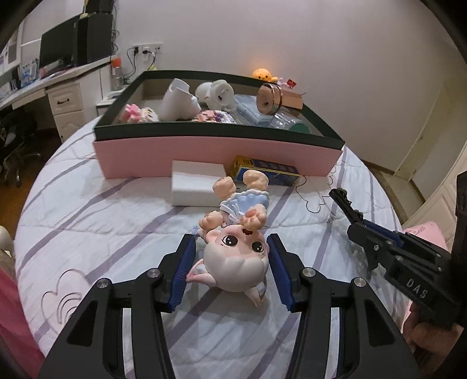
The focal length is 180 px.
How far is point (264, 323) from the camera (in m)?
0.097
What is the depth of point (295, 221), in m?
0.165
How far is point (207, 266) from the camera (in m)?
0.089
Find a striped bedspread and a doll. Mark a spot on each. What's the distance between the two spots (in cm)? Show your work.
Striped bedspread: at (85, 228), depth: about 11.2 cm
Doll: at (234, 263), depth: about 8.5 cm
Gap in the image plane: about 12.3 cm
Depth gap = 11.2 - 8.5 = 2.7 cm
Distance = sqrt(gap in the image plane^2 + depth gap^2) = sqrt(12.3^2 + 2.7^2) = 12.6 cm
